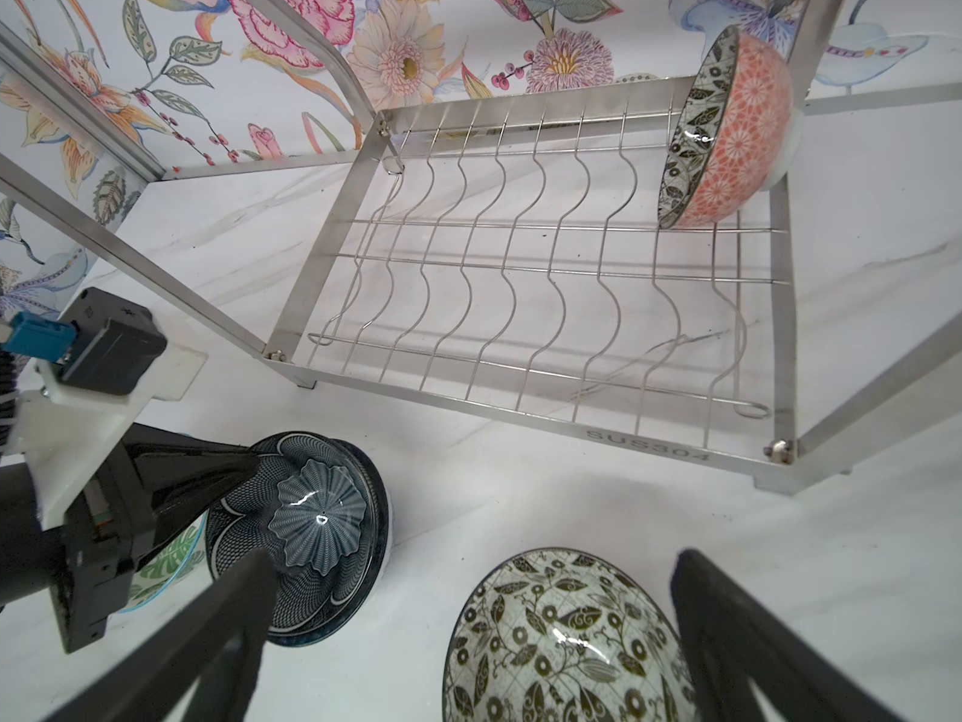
Euclidean distance, fingertips → the floral bowl near <736, 110>? Roughly is fine.

about 10 inches

